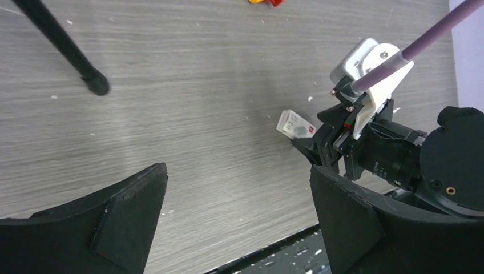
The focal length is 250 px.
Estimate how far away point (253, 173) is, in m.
0.33
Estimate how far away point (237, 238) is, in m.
0.31
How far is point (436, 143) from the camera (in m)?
0.17
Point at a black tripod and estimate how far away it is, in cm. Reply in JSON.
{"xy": [81, 63], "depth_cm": 19.5}
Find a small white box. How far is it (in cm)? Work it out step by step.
Position in the image: (294, 127)
Opposite edges: (288, 137), (301, 117)
Size in the image = √((301 - 288)² + (137 - 117)²) = 24 px
True size ≈ 3.3 cm
Depth = focal length × true size / size in the image = 250 × 3.3 / 24 = 34.4 cm
